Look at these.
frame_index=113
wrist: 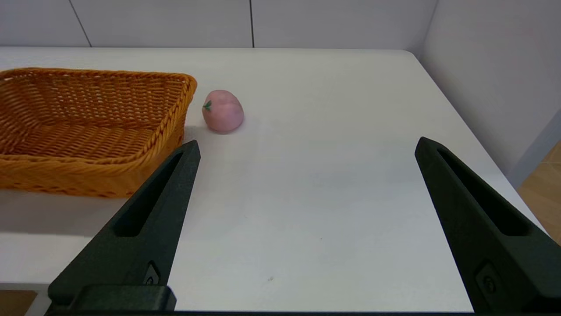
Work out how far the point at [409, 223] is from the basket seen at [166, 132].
0.281 m
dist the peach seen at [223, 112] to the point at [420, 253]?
0.298 m
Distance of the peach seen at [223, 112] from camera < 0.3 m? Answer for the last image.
nope
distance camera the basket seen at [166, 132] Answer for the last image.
0.315 m
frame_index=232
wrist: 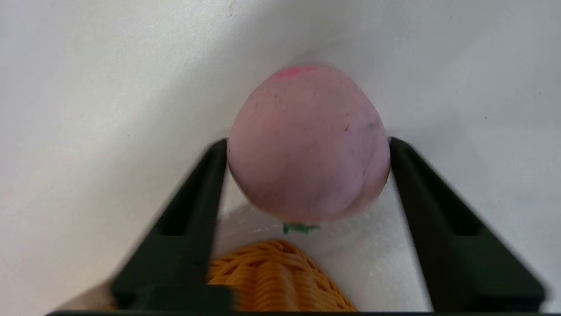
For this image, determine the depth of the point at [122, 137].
0.176 m
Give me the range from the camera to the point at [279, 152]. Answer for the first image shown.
0.386 m
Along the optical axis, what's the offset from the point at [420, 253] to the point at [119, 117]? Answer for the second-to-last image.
0.147 m
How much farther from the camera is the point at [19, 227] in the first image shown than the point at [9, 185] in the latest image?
0.108 m
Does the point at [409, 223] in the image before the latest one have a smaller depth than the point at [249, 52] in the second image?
nope
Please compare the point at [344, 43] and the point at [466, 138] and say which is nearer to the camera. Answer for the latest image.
the point at [344, 43]
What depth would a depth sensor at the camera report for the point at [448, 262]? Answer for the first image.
0.264 m
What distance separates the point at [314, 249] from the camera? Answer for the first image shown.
0.276 m
